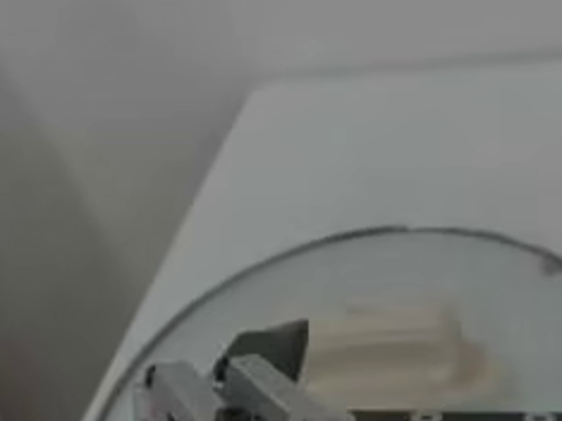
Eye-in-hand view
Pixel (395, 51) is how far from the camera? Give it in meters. Its depth is about 0.657 meters.
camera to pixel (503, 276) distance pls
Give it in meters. The depth is 0.436 meters.
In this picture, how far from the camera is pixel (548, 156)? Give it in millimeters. About 525 millimeters from the camera.
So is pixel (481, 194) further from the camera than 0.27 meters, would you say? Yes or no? yes
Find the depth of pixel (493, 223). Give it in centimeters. Somewhere near 48.1 centimeters.
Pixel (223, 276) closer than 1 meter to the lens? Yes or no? yes
